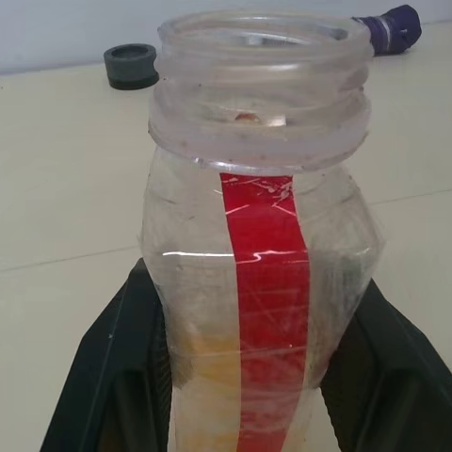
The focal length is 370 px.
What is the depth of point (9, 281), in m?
0.22
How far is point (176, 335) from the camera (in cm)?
6.6
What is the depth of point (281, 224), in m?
0.06
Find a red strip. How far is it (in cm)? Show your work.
Position in the image: (267, 242)
Edges: (239, 313), (308, 309)
Apparent size = √((308 − 239)² + (313 − 309)²) = 69 px
Actual size ≈ 1.1 cm
Depth = focal length × actual size / apparent size = 370 × 1.1 / 69 = 5.9 cm
